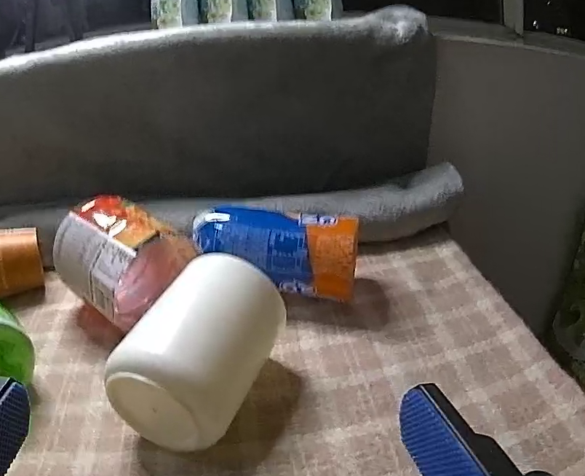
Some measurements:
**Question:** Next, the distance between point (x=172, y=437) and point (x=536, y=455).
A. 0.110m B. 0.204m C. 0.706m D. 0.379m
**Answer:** B.

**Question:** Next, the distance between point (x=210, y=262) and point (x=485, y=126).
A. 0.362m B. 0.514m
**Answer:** A.

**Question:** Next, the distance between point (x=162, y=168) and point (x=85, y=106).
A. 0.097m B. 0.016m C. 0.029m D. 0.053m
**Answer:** A.

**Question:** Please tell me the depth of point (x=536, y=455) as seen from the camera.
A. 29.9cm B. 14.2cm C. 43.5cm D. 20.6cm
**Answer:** D.

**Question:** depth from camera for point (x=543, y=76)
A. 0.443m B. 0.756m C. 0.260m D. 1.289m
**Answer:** A.

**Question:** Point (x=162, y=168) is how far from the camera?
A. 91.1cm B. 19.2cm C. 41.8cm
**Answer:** C.

